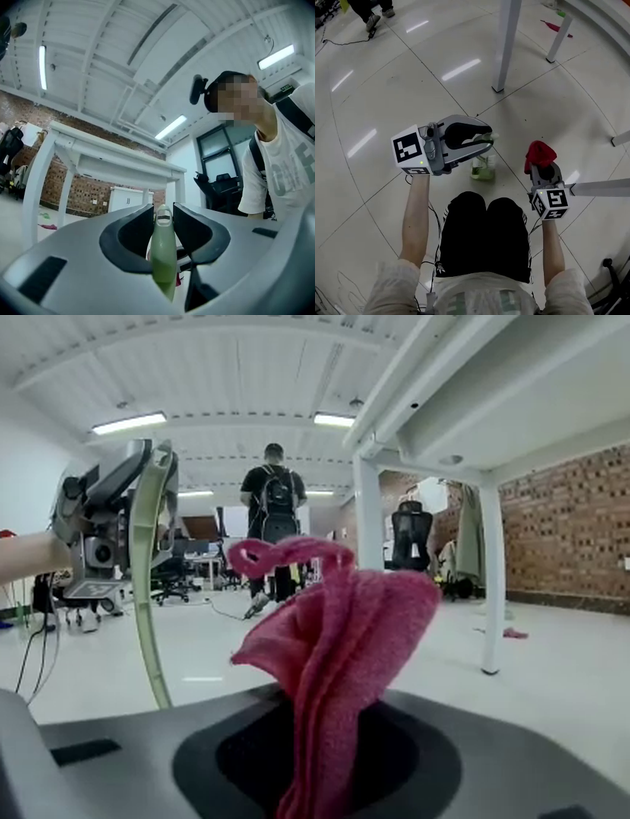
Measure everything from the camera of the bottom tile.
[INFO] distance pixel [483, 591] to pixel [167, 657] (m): 3.03
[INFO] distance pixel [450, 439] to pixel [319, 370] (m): 3.05
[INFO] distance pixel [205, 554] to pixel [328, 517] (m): 3.58
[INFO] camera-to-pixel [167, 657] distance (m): 0.96
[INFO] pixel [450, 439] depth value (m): 0.32
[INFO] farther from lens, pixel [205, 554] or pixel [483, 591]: pixel [205, 554]
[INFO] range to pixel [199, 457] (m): 4.26
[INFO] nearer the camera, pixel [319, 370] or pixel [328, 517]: pixel [319, 370]
